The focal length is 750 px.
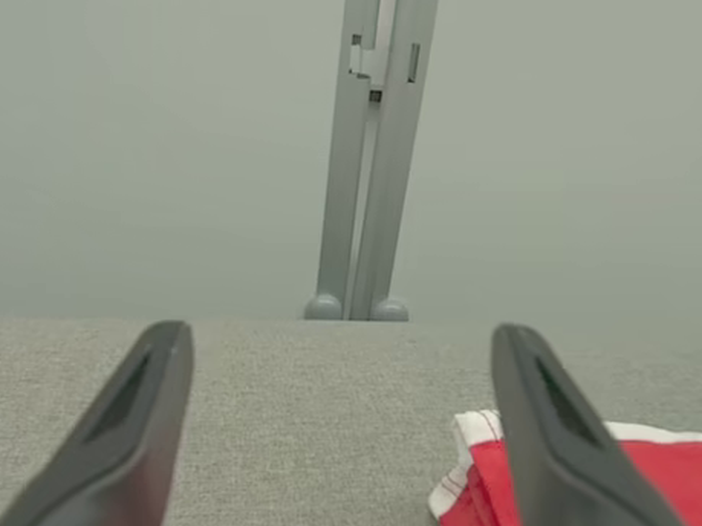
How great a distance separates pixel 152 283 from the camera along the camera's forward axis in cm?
74.2

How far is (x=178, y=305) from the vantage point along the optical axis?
75.2cm

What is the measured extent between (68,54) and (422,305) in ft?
1.39

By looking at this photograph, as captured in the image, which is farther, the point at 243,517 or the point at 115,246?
the point at 115,246

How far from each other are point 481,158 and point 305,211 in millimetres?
180

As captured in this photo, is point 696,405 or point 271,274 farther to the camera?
point 271,274

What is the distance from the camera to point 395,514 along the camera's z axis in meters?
0.30

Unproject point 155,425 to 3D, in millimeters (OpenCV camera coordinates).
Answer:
(-23, 19, 85)

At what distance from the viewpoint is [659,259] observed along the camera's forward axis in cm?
83.6

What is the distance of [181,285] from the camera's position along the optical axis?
0.75 meters

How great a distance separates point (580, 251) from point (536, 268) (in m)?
0.05

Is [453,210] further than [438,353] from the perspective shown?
Yes

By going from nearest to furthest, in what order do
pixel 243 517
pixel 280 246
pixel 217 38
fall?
1. pixel 243 517
2. pixel 217 38
3. pixel 280 246

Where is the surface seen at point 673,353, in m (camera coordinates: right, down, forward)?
(0.203, 0.057, 0.476)

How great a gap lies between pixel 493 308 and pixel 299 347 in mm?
432

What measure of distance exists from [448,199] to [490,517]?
1.727 feet

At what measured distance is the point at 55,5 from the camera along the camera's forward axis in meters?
0.62

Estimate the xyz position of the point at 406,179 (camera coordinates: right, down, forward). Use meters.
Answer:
(0.054, -0.082, 0.741)

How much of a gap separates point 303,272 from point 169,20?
27.3cm

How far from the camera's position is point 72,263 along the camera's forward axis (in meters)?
0.72

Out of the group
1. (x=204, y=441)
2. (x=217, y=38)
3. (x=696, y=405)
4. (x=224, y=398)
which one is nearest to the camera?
(x=204, y=441)

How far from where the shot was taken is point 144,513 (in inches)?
3.16

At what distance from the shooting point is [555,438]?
0.09 metres
